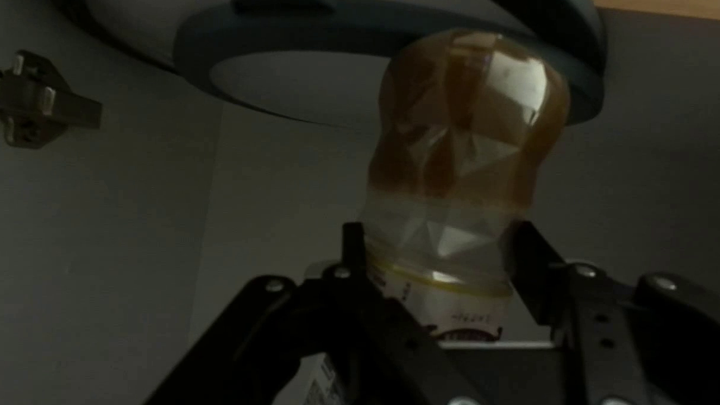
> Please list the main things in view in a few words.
Faceted container, black gripper, metal hinge, grey-rimmed pale object
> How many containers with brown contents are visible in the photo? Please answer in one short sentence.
There is one container with brown contents.
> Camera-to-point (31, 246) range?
around 273 millimetres
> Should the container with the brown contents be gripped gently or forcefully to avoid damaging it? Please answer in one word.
Gently
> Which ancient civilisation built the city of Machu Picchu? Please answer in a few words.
The Inca civilisation
